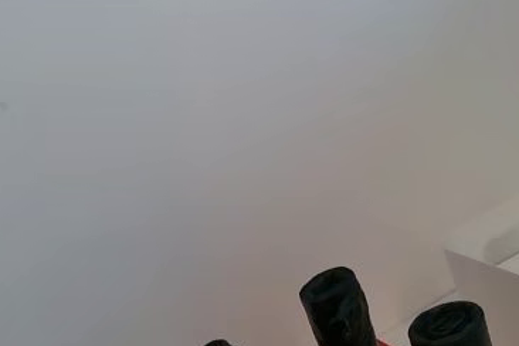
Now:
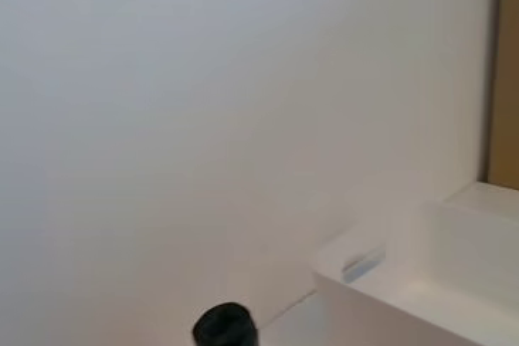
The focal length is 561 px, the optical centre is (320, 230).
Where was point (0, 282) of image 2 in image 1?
[157, 257]
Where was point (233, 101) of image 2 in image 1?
[359, 91]
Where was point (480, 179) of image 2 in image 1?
out of view
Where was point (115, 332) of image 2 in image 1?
[259, 309]
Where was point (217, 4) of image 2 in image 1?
[335, 2]
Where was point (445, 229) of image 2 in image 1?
out of view
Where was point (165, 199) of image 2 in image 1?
[298, 185]
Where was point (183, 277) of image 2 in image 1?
[322, 260]
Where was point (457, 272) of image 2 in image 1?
out of view
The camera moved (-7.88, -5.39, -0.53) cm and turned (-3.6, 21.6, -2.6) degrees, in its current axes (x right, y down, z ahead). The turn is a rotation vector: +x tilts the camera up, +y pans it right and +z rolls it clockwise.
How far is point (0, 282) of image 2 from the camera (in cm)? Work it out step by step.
Match in image 1: (157, 257)
Lens distortion: small
With the camera's turn undone = (157, 257) rotated by (3.6, -21.6, 2.6) degrees = (-115, 209)
Shift in x = -115 − 0 = -115 px
Pixels from centre = -115 − 320 = -435 px
Depth = (focal length × move right − pixels from centre × move ahead) / shift = (561 × (-7.88) − (-435) × (-0.53)) / (-115) = (-4420.68 − 230.55) / (-115) = -4651.23 / (-115) = 40.4 cm
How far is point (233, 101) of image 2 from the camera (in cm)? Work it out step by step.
Match in image 1: (359, 91)
Lens distortion: small
With the camera's turn undone = (359, 91) rotated by (3.6, -21.6, 2.6) degrees = (148, 42)
Shift in x = 148 − 233 = -85 px
Pixels from centre = 148 − 320 = -172 px
Depth = (focal length × move right − pixels from centre × move ahead) / shift = (561 × (-7.88) − (-172) × (-0.53)) / (-85) = (-4420.68 − 91.16) / (-85) = -4511.84 / (-85) = 53.1 cm
